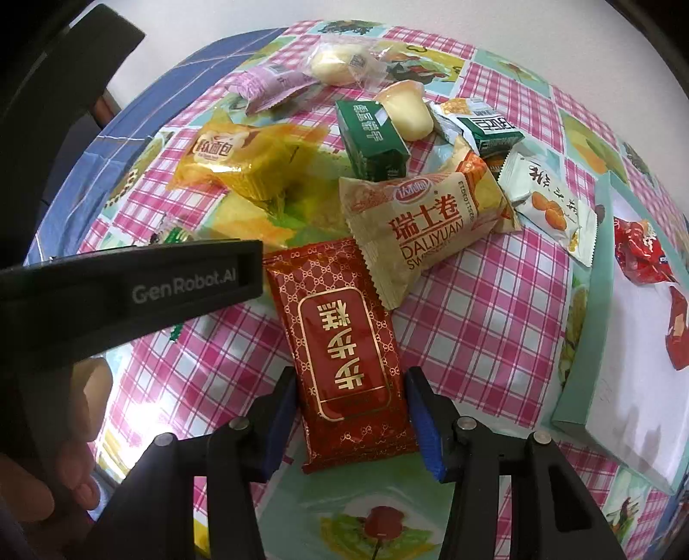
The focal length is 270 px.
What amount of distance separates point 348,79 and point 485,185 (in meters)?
0.171

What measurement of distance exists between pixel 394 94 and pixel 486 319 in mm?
159

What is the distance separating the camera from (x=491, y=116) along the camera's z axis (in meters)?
0.147

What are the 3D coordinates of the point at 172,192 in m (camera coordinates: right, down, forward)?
(-0.145, -0.091, 0.169)

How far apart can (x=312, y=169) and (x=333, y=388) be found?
0.140 metres

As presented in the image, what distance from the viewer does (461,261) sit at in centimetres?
14.1

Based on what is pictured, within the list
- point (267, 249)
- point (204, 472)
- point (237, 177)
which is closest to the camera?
point (204, 472)

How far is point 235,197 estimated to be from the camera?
0.161 meters

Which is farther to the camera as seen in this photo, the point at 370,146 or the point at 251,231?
the point at 251,231

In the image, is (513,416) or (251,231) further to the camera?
(251,231)

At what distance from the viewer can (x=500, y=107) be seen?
180 millimetres

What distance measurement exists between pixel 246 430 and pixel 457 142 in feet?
0.574

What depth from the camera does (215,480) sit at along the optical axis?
0.163 ft

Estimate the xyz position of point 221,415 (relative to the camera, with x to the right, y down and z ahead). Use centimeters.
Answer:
(-6.8, 5.9, 12.0)

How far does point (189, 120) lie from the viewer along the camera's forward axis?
199 millimetres

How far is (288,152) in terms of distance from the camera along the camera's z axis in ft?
0.428

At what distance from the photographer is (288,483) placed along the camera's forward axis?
10.8 cm

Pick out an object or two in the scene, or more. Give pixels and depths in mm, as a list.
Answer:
- beige roll packet [426, 224]: 109 mm
